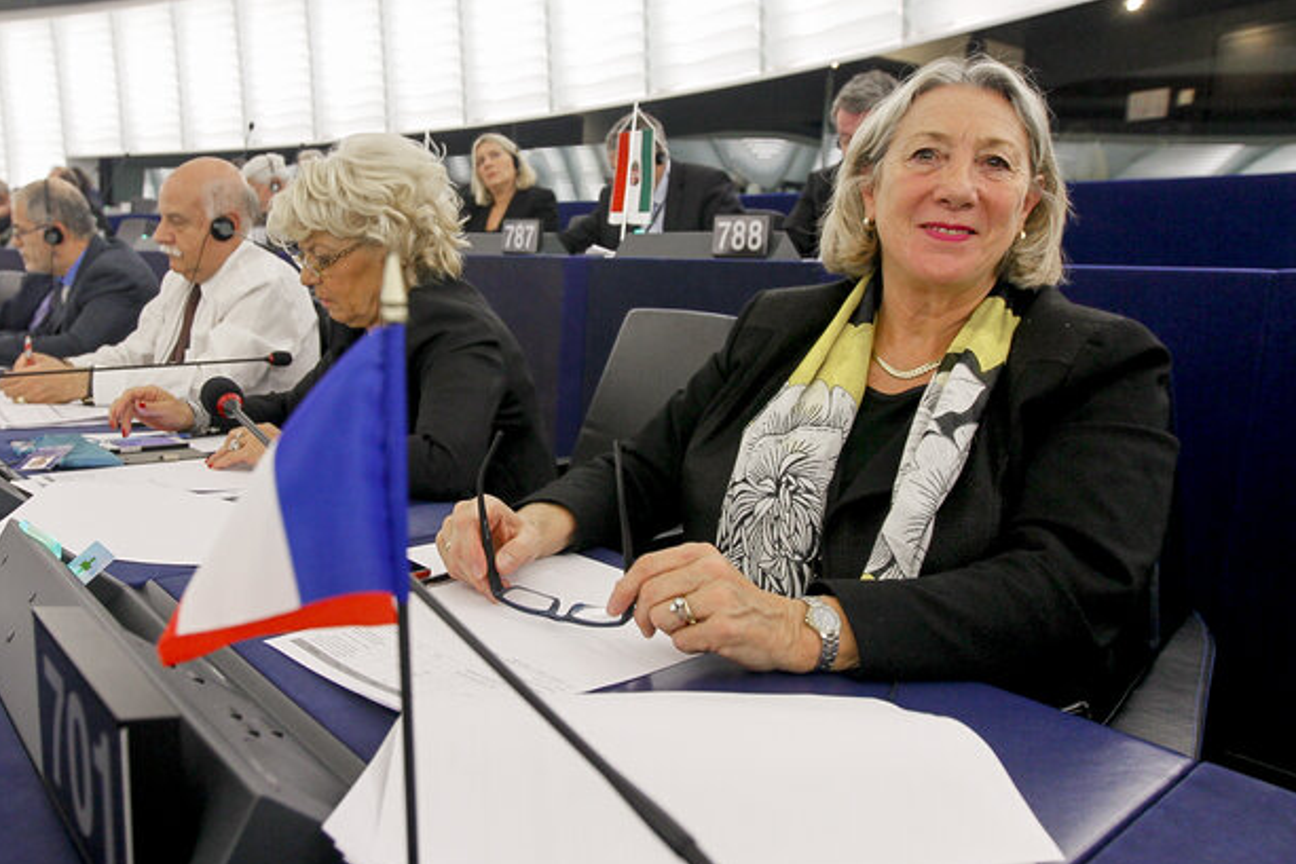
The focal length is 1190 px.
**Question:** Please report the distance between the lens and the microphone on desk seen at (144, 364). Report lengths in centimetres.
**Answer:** 183.1 cm from the camera.

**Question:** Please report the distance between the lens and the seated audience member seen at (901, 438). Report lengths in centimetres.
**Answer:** 89.7 cm from the camera.

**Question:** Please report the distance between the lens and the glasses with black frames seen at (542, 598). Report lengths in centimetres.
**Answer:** 78.8 cm from the camera.

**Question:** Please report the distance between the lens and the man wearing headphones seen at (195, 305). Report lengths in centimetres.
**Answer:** 197.9 cm from the camera.

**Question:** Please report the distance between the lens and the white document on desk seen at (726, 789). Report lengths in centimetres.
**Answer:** 51.4 cm from the camera.

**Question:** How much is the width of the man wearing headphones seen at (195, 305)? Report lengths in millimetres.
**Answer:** 450 mm wide.

